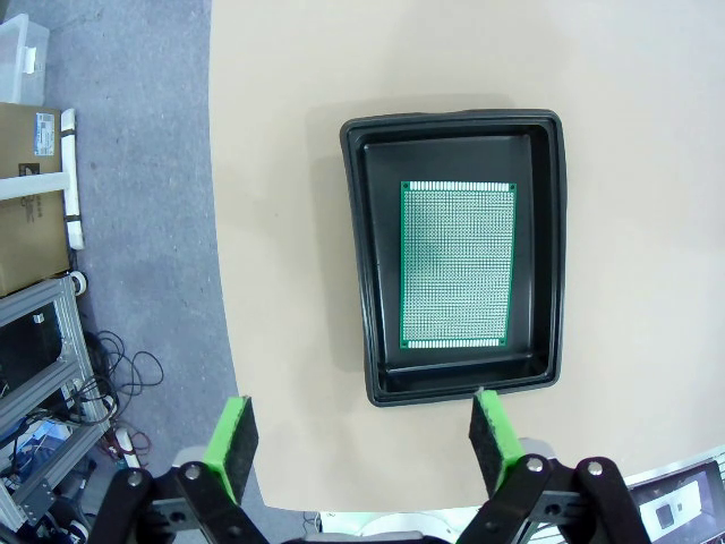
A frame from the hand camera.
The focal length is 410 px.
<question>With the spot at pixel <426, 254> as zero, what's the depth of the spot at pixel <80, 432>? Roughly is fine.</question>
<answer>0.86 meters</answer>
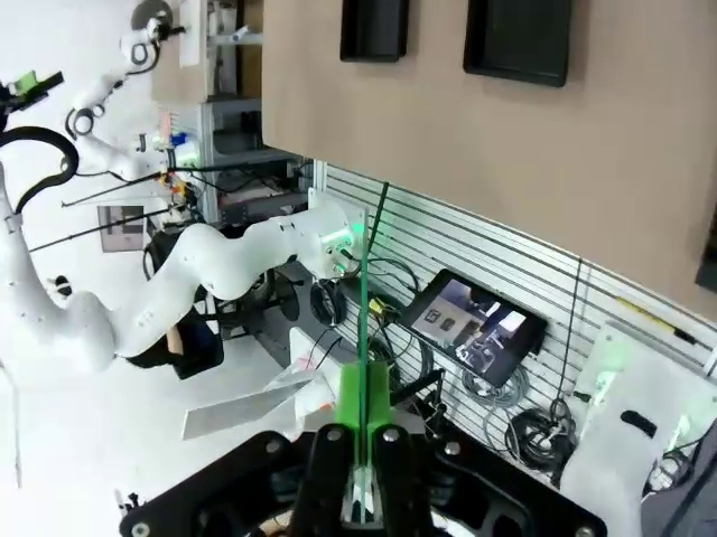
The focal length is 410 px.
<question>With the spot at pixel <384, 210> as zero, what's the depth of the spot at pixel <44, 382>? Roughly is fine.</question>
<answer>1.73 meters</answer>
